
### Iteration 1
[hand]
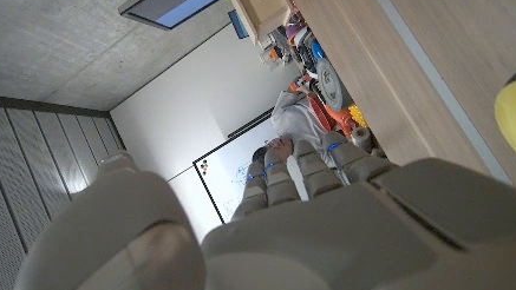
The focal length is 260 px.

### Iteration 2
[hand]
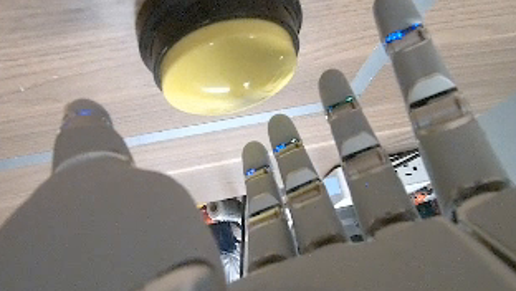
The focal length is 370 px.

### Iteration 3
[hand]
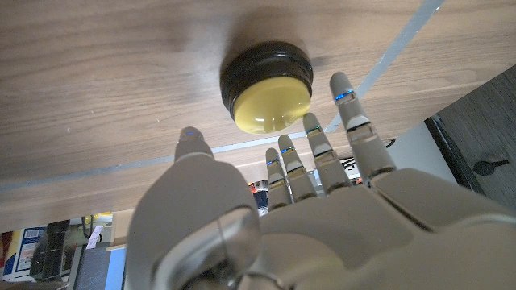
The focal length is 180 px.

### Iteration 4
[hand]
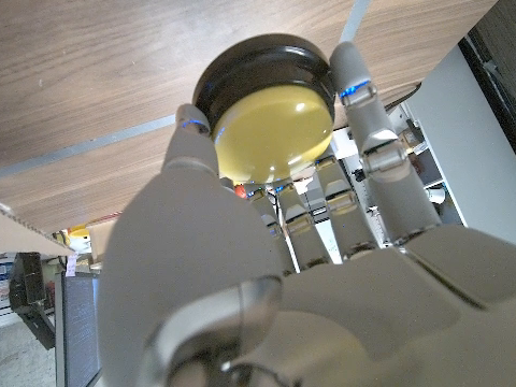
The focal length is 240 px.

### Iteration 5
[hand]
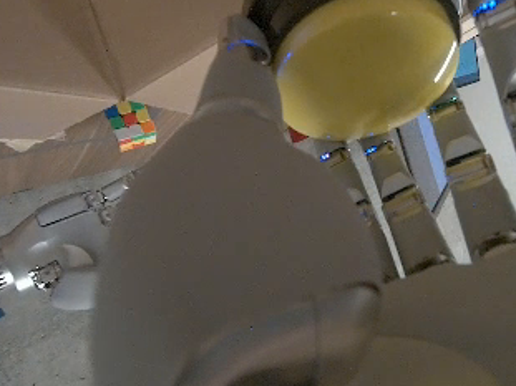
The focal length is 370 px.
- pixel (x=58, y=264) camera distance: 0.4 m
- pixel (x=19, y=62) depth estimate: 0.3 m
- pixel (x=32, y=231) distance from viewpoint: 0.5 m
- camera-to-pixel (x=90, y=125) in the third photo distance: 0.2 m
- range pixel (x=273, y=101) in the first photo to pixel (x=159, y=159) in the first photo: 1.2 m
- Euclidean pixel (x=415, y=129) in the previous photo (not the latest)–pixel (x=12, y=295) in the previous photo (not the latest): 1.9 m
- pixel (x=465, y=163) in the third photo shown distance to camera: 1.3 m
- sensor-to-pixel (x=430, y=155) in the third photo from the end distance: 1.4 m
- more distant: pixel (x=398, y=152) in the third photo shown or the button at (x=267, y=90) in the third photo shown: pixel (x=398, y=152) in the third photo shown
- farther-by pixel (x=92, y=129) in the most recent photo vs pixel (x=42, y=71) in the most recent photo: 0.4 m
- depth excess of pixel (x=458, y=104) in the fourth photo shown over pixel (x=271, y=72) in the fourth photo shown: 1.3 m
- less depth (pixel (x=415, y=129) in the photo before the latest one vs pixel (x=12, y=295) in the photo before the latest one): pixel (x=12, y=295) in the photo before the latest one
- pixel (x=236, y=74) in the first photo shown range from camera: 2.3 m
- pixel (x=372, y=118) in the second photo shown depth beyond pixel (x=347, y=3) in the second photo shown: 0.2 m
